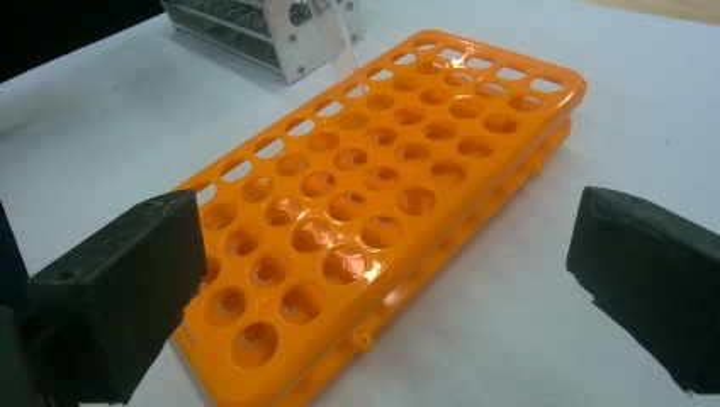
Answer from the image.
State how much farther from the camera pixel (x=304, y=53) is than pixel (x=94, y=194). Roughly is fine.
=> around 5 centimetres
Find which of pixel (x=145, y=217) and pixel (x=554, y=233) lies farther from the camera.
=> pixel (x=554, y=233)
How far into the scene is pixel (x=574, y=211), counting from the camera? Roughly is fine.
=> around 21 centimetres
Which one is more in the foreground, pixel (x=275, y=177) or pixel (x=269, y=353)?
=> pixel (x=269, y=353)
